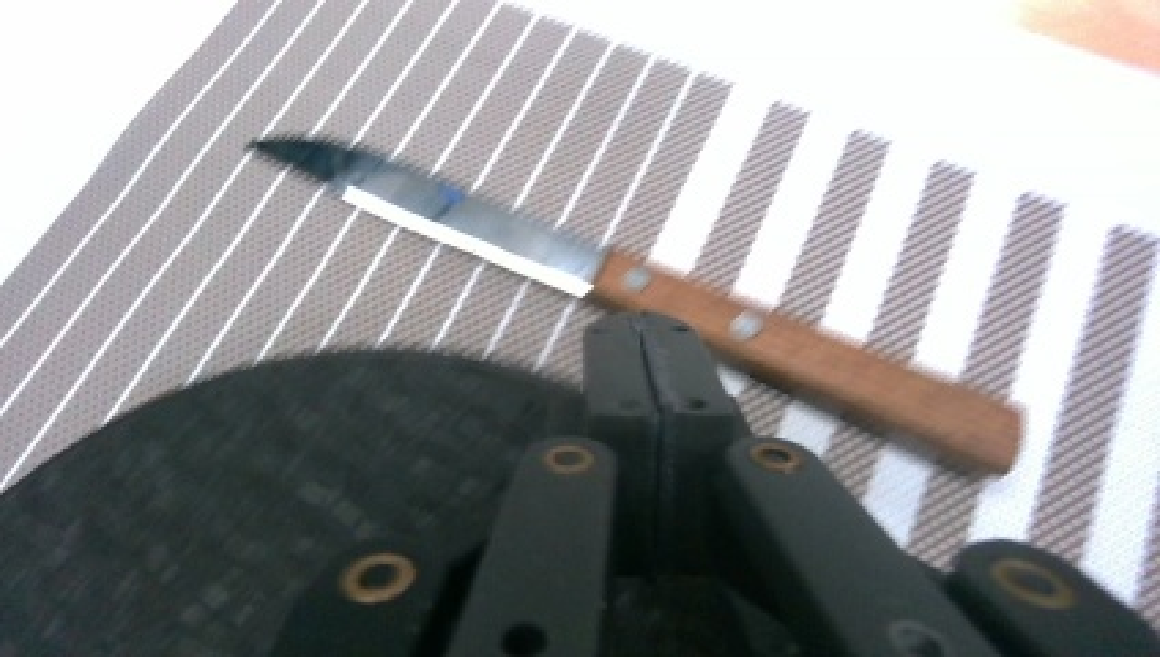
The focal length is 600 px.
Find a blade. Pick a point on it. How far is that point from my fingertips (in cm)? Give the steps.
Where the fingertips would meet: at (626, 362), depth ~ 11.2 cm
Blade: at (381, 184), depth ~ 16.1 cm
Forward = object depth - fingertip depth = 16.1 - 11.2 = 4.9 cm
Right of the fingertips ~ -6.2 cm
Down from the fingertips ~ -4.5 cm
Distance = sqrt(forward**2 + right**2 + down**2) = sqrt(4.9**2 + (-6.2)**2 + (-4.5)**2) = 9.1 cm
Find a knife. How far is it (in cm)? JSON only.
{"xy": [887, 395], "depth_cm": 12.7}
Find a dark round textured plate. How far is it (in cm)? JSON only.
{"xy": [179, 524], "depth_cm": 12.0}
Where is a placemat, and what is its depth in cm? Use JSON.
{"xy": [203, 269], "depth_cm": 15.6}
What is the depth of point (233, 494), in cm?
12.2
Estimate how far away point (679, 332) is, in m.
0.101
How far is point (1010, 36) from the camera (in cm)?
17.0
